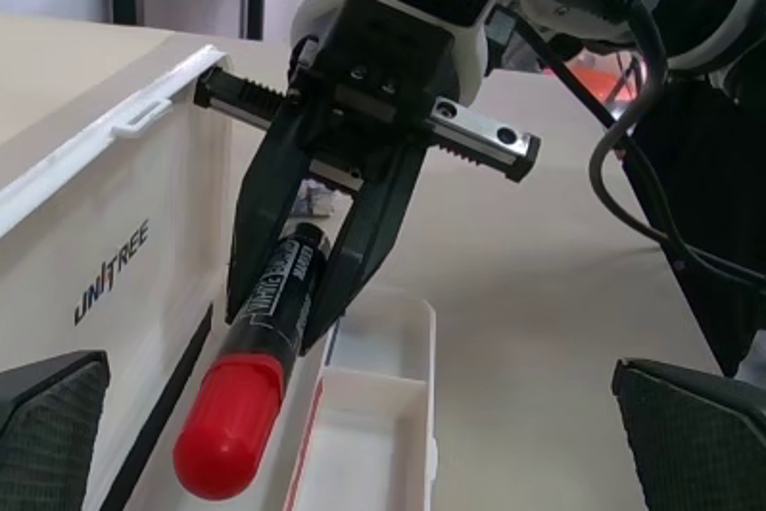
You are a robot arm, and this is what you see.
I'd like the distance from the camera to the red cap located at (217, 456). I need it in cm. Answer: Roughly 14.9 cm.
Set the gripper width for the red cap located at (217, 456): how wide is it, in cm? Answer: Roughly 1.7 cm.
